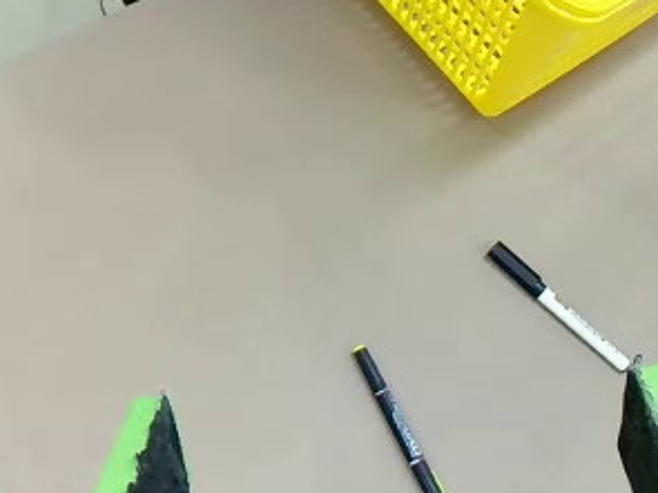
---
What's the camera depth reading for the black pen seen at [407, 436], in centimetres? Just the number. 52.2
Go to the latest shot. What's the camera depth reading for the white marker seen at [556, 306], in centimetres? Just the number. 58.1
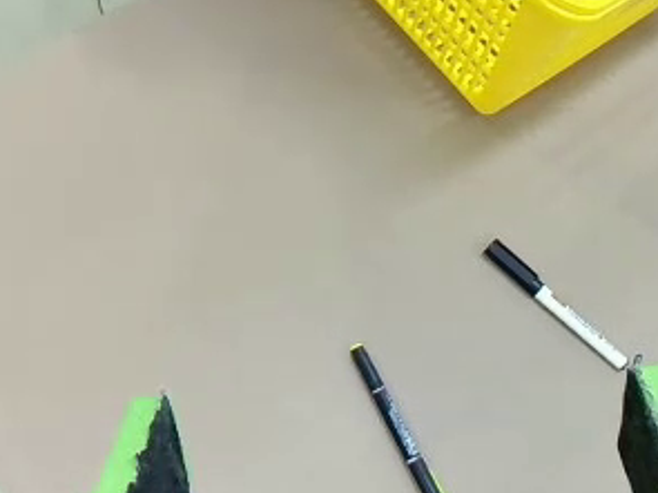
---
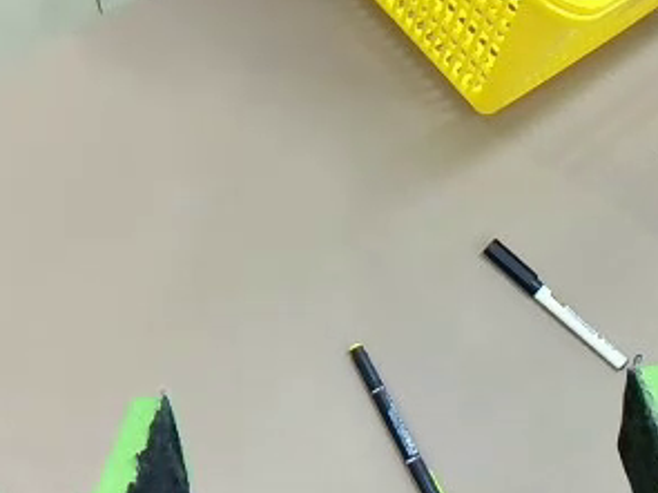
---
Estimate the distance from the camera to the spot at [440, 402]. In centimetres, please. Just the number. 54.5
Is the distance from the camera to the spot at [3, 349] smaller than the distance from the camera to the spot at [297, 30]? yes
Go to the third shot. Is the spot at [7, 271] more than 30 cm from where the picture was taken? yes
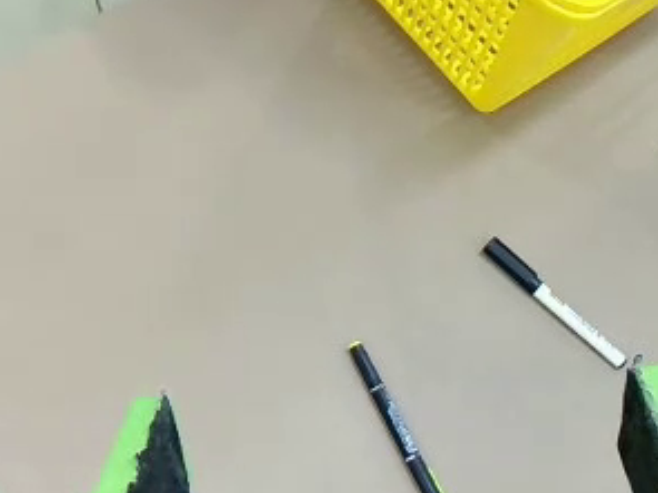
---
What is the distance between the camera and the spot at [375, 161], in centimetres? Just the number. 61.2
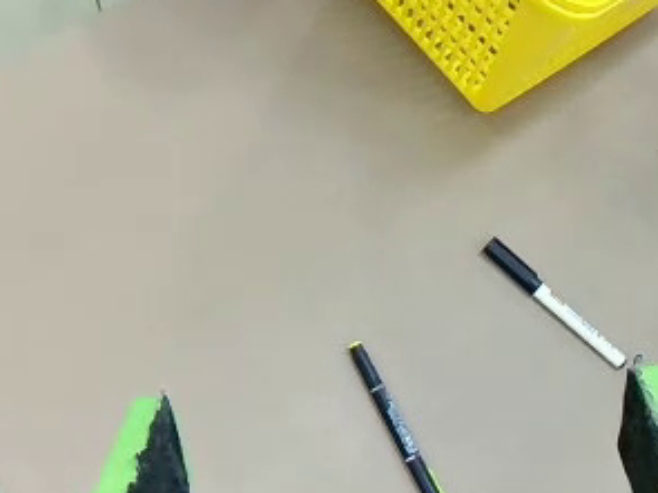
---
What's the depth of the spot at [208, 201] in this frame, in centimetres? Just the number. 57.4
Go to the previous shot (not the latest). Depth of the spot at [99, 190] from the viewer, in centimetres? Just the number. 56.2
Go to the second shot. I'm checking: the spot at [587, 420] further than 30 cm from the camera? yes
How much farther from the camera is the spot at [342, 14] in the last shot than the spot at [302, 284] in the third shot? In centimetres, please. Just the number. 9.8
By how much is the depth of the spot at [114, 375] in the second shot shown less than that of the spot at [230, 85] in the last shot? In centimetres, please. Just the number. 10.0
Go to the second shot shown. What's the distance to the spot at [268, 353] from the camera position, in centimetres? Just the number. 53.9
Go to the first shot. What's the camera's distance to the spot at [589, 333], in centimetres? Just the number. 57.7
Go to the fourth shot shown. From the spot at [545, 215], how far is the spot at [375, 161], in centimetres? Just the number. 14.1
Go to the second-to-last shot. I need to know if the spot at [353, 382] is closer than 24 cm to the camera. no
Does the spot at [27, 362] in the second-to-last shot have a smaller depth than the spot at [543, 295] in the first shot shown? yes
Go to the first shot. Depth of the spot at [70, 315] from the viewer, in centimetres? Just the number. 52.6
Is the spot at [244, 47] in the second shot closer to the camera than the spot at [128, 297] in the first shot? no
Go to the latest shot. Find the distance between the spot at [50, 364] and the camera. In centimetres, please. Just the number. 50.9
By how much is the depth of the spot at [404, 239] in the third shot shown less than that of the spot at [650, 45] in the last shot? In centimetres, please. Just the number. 12.7
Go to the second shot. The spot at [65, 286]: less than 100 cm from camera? yes
